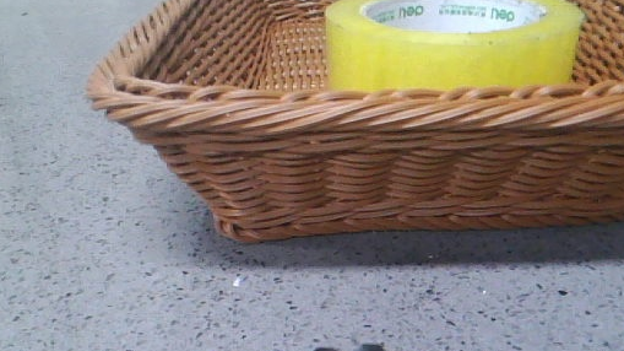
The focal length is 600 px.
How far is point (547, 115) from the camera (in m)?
0.18
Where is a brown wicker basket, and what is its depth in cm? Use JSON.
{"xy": [510, 173], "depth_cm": 20.5}
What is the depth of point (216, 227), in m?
0.24
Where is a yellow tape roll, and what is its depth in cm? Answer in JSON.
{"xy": [429, 37], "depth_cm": 23.4}
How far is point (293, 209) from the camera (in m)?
0.22
